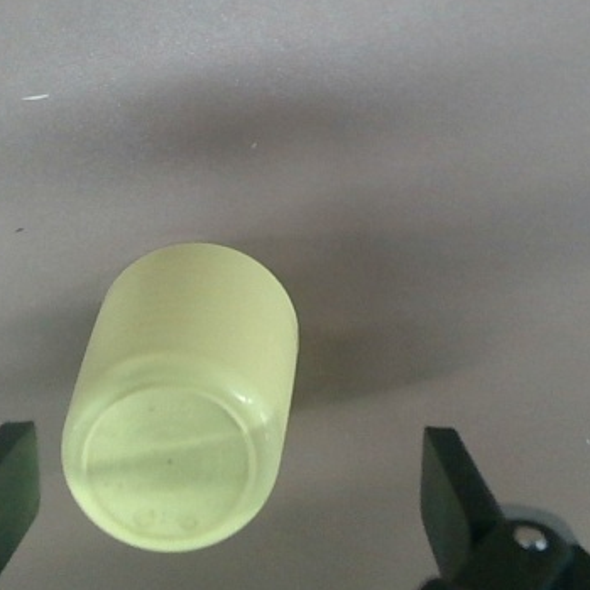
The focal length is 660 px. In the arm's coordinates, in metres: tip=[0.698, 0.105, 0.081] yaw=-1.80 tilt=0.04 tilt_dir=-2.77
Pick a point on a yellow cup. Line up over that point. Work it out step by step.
Yellow cup: pixel (185, 420)
Going straight down, the gripper lands at: (236, 441)
Gap right in the image: about -0.013 m
Gap up in the image: about 0.006 m
Image right, in the arm's axes = (cos(yaw), sin(yaw)) = (cos(-1.80), sin(-1.80)) = (-0.227, -0.974)
Image up, in the arm's axes = (-sin(yaw), cos(yaw)) = (0.974, -0.227)
Move = gap right * image right + gap up * image up = -0.013 * (-0.227, -0.974) + 0.006 * (0.974, -0.227) = (0.009, 0.011) m
New position = tip + move = (0.698, 0.105) + (0.009, 0.011) = (0.707, 0.116) m
Distance to move = sqrt(0.009^2 + 0.011^2) = 0.014 m
Lined up before the move (within 0.02 m)? 0.014 < 0.02, so yes
